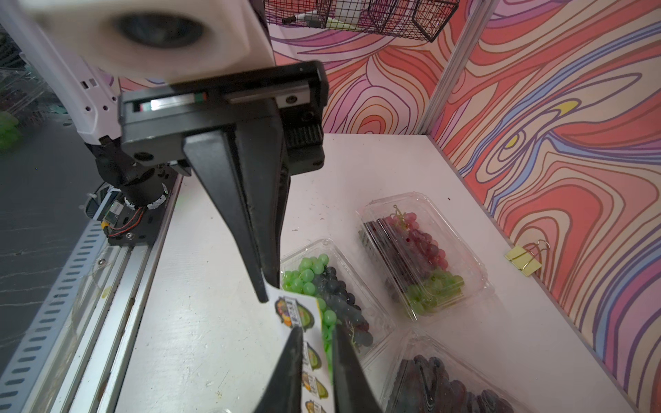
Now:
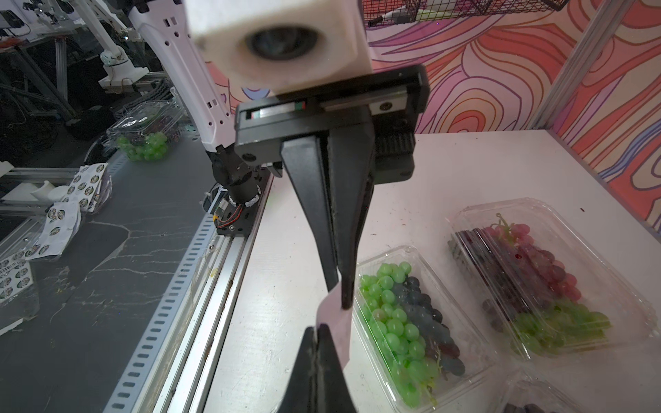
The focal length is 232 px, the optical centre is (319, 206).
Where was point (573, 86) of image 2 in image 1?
[442, 103]
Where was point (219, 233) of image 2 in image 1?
[112, 244]
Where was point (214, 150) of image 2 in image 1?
[96, 142]
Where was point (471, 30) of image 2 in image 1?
[372, 45]
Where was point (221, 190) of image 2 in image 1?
[112, 190]
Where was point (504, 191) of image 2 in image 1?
[400, 186]
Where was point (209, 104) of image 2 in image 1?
[84, 84]
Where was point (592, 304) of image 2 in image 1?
[454, 270]
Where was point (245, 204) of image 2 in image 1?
[147, 207]
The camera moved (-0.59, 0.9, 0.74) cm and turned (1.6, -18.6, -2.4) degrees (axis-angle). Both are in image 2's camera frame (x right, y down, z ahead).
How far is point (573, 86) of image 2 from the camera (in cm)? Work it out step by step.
Same point in image 1: (442, 103)
Lens distortion: small, but non-square pixels can throw off triangulation
Depth by eye: about 57.6 cm
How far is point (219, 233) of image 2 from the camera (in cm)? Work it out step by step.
Same point in image 1: (112, 244)
Lens distortion: small
Without the rotation = (112, 244) rotated by (-1.6, 18.6, 2.4) degrees = (218, 237)
Shift in y = 237 - 233 = 4 px, too small to triangulate
Depth by eye: about 47.3 cm
